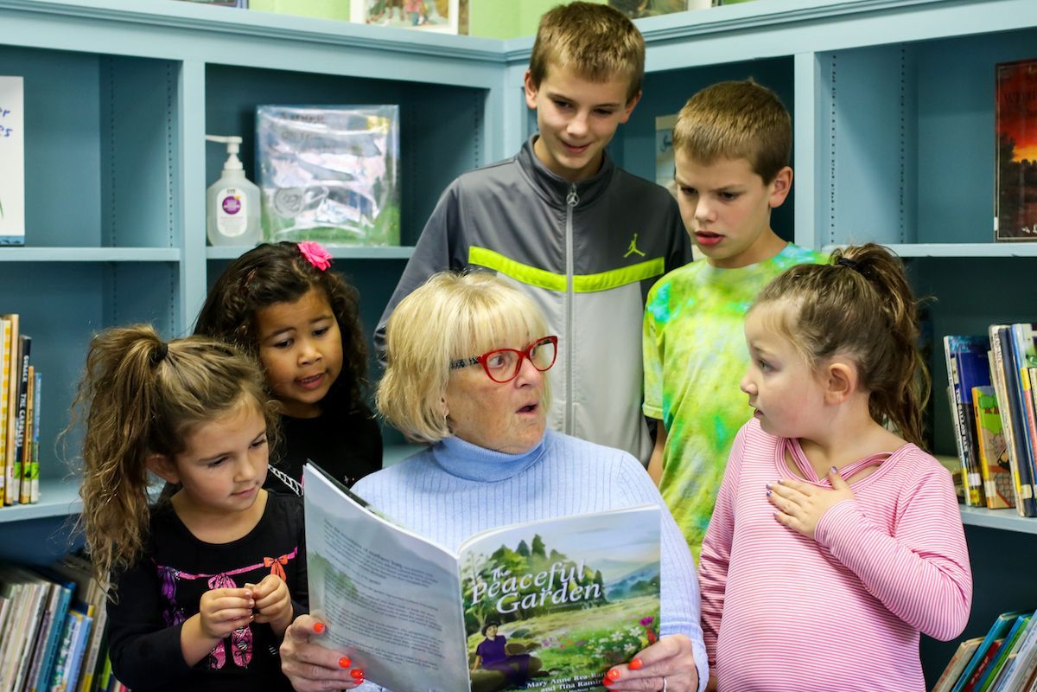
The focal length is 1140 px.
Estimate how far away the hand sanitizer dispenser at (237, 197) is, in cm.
250.6
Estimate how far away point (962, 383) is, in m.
2.057
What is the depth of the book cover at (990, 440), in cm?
202.7
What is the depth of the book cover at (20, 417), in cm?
222.5
